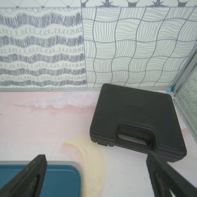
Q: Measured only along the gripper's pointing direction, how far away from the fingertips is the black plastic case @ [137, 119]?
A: Approximately 18.5 centimetres.
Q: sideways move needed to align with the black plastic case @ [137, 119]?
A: Best guess: 11.3 centimetres right.
